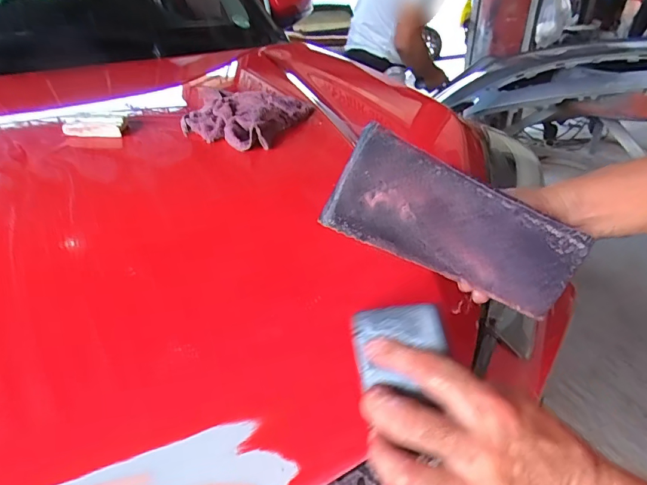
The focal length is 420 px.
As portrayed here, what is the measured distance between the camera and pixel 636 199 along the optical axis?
1.302 ft

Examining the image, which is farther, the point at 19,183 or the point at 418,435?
the point at 19,183

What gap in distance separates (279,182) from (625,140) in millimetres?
2328

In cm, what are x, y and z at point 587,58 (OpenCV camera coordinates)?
(105.0, -73.9, 179.6)

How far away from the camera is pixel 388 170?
1.094 ft

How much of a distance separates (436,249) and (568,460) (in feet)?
0.543

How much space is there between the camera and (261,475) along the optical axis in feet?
0.935

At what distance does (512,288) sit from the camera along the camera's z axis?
15.17 inches

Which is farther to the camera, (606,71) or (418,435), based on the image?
(606,71)

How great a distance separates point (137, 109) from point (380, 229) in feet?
4.564

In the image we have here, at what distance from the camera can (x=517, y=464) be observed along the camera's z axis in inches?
10.42

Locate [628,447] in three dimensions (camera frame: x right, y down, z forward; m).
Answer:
(0.801, 0.540, 1.195)

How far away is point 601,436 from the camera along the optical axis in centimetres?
122.9

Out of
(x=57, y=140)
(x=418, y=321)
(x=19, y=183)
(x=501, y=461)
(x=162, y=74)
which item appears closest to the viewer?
(x=501, y=461)

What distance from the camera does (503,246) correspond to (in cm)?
37.2

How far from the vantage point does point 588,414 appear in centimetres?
128.2

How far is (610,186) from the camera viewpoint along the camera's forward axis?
0.399 metres

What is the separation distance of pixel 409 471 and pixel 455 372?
0.067 metres

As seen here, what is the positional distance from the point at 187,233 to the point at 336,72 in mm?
976

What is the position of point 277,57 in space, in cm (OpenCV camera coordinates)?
(-11.8, -47.1, 106.8)

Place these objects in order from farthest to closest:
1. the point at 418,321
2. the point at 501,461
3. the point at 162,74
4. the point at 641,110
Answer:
the point at 641,110, the point at 162,74, the point at 418,321, the point at 501,461

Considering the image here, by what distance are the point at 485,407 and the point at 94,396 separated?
0.252 metres
